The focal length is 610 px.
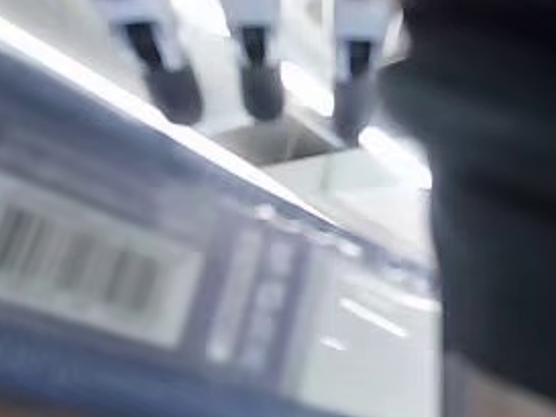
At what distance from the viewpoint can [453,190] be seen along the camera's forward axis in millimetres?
56

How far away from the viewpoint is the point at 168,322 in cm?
9.6

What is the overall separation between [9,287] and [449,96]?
0.207 ft

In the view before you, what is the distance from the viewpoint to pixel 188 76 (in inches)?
5.29

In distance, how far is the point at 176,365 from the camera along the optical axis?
9.6cm

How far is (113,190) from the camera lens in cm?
8.9

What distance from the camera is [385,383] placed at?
106mm

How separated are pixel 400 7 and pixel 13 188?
0.180ft

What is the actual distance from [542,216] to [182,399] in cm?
6.4

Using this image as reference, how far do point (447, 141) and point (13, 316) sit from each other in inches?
2.45

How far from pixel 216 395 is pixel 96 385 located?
0.019 metres

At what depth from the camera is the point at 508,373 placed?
60mm

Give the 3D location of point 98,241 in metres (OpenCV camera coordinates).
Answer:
(-0.024, 0.004, 0.089)

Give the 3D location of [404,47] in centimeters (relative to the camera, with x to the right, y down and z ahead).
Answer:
(1.2, -1.5, 5.7)

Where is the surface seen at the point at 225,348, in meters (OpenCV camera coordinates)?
(-0.009, 0.023, 0.102)

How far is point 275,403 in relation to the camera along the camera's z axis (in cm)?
10.4

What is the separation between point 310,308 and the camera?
0.098 m
